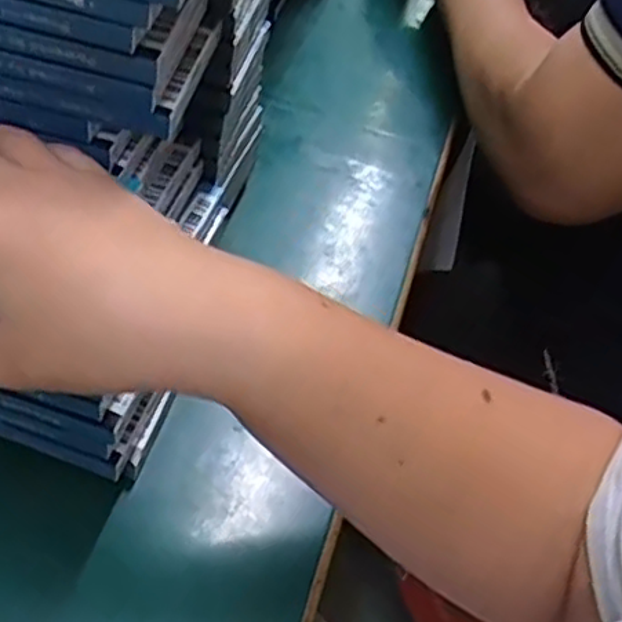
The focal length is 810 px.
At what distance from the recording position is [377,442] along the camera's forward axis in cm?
27.5

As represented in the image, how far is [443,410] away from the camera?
0.283m

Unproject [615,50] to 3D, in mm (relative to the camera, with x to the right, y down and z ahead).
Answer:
(163, -140, 437)

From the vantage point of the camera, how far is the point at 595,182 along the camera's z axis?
482 millimetres

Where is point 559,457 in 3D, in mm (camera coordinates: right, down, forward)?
(89, 52, 299)

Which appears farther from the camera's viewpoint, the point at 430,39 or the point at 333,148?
the point at 430,39

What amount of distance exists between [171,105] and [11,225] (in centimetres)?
10.0

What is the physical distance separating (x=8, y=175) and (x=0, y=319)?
0.174 ft

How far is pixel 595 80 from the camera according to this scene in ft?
1.447

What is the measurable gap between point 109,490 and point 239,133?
0.654ft

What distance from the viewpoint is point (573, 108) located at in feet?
1.482

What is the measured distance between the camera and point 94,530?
13.87 inches

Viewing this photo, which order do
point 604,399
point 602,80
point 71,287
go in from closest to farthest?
1. point 71,287
2. point 602,80
3. point 604,399

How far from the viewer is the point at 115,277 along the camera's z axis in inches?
9.73

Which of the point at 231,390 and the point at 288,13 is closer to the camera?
the point at 231,390

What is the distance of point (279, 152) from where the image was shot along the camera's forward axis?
0.530m

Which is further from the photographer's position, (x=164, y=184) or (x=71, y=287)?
(x=164, y=184)

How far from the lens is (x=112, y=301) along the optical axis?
24.6 centimetres

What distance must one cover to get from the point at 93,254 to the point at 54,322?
24 mm

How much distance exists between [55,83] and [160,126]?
0.044 m

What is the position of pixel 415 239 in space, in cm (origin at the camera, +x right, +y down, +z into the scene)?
(6.3, -4.4, 49.4)

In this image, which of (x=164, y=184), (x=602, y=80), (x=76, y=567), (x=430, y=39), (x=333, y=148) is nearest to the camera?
(x=76, y=567)

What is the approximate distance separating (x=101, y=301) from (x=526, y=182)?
1.099 feet
